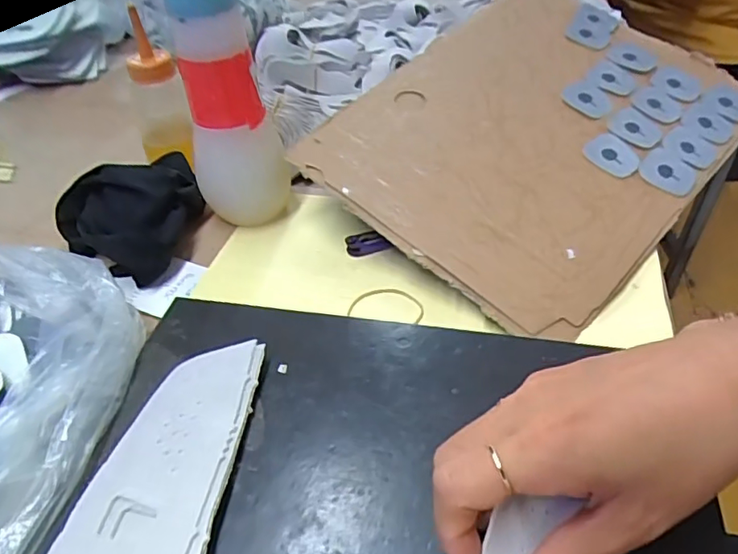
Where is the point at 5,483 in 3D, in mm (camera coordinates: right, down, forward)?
(-163, 92, 248)

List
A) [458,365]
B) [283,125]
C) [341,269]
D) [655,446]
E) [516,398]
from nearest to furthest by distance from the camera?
1. [655,446]
2. [516,398]
3. [458,365]
4. [341,269]
5. [283,125]

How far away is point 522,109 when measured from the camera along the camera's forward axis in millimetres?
442

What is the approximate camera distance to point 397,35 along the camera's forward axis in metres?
0.58

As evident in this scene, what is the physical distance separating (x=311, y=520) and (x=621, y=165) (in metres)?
0.33

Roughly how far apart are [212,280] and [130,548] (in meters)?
0.20

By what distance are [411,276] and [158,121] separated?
0.24 metres

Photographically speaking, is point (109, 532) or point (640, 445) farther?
point (109, 532)

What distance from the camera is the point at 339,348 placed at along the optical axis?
0.32 metres

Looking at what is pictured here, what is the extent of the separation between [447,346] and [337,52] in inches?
15.09

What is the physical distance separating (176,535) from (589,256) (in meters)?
0.29

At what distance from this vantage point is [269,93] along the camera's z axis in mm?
494

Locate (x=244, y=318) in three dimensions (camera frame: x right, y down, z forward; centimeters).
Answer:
(-7.7, 2.6, 34.2)

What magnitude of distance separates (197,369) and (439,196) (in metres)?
0.20

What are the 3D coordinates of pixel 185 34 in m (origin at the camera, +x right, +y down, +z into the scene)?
(-0.117, -0.155, 0.354)

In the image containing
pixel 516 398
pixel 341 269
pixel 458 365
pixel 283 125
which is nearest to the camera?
pixel 516 398

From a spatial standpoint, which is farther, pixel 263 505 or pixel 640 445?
pixel 263 505

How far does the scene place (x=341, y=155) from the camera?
40.6 cm

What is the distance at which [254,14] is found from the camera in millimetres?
652

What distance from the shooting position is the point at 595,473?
19.1cm

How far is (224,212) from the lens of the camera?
1.450ft

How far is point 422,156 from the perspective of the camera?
408 millimetres

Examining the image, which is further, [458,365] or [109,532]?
[458,365]
